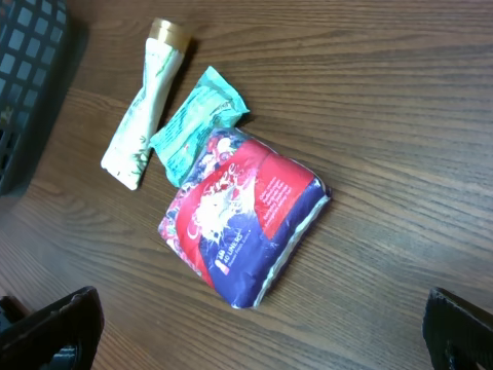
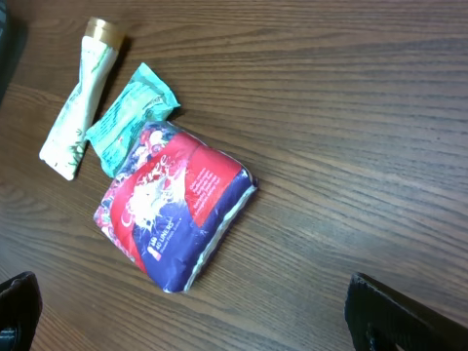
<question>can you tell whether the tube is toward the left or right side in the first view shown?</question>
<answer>Left</answer>
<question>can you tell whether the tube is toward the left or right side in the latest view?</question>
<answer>Left</answer>
